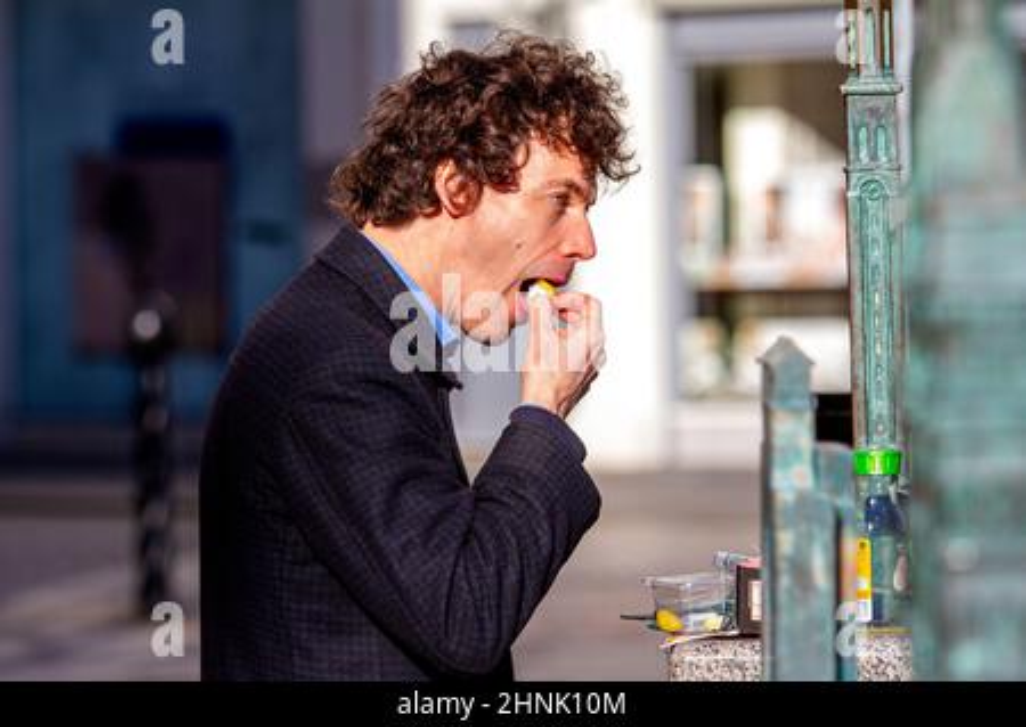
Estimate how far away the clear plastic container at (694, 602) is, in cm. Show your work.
Opposite edges: (644, 583), (732, 583)
Physical span: about 11.8 cm
Apparent span = 732 - 644 = 88 px
Focal length: about 4080 px
Depth = focal length * physical span / apparent span = 4080 * 11.8 / 88 = 547.1 cm
